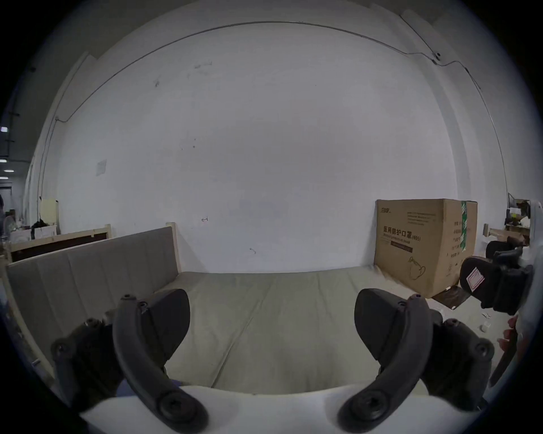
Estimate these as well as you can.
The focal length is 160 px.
Depth-wise, of point (239,177) and point (199,328), the nearer is point (199,328).
The real-world distance between point (199,328) and point (193,276) is approximately 575 mm.
In this image, the depth of point (196,131) is roughly 1022 mm.
From where the picture was taken, point (154,118) is about 1017 mm away.
The range from the camera to point (335,242) is 1063 mm.
Point (161,208) sits 1069 mm from the camera.
The depth of point (193,276) is 999 mm.
